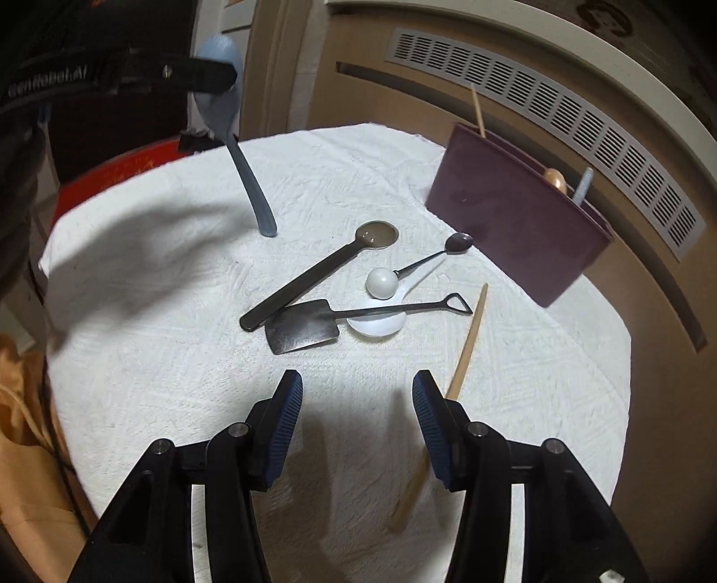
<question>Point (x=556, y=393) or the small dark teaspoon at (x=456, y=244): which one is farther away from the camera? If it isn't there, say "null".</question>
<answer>the small dark teaspoon at (x=456, y=244)</answer>
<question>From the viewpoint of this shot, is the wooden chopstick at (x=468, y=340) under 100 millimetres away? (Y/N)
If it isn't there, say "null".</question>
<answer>N</answer>
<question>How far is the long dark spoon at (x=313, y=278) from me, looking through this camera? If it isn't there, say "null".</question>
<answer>190 millimetres</answer>
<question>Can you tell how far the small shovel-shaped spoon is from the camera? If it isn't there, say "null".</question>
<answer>160 millimetres</answer>
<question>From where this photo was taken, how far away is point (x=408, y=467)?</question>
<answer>127 millimetres</answer>
